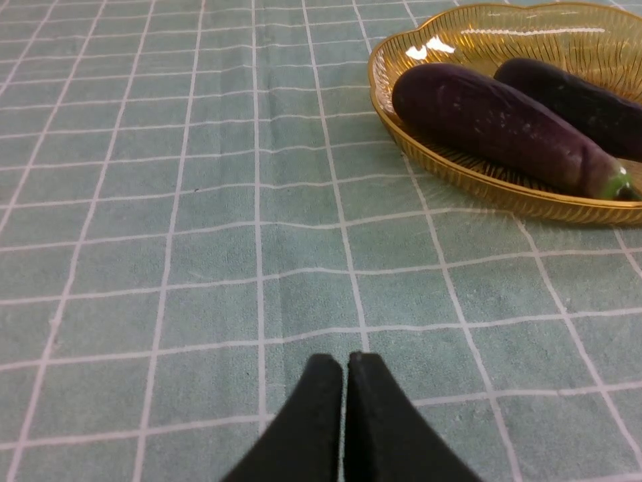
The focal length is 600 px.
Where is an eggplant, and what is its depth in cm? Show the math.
Location: (471, 112)
Opposite edges: (395, 83), (627, 172)
Size in pixels = √((627 − 395)² + (172 − 83)²) = 248 px
Real size ≈ 14.3 cm
Depth = focal length × real size / size in pixels = 600 × 14.3 / 248 = 34.6 cm
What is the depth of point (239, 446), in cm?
23.2
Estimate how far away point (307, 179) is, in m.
0.360
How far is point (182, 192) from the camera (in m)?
0.353
